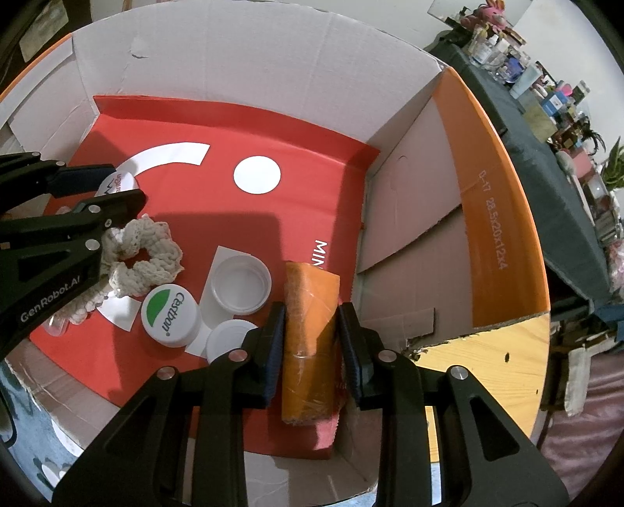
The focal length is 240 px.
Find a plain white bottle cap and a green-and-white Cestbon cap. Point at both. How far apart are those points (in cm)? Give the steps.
Plain white bottle cap: at (241, 280), depth ≈ 11.5 cm
Green-and-white Cestbon cap: at (170, 312), depth ≈ 9.5 cm
Offset in the image plane ≈ 3.4 cm
Depth offset = 11.5 − 9.5 = 2.0 cm
Distance = √(offset in the image plane² + depth offset²) = √(3.4² + 2.0²) = 3.9 cm
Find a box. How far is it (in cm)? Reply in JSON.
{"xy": [449, 254], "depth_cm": 7.6}
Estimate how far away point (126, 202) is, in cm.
10.7
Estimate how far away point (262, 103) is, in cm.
13.2
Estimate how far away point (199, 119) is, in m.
0.144
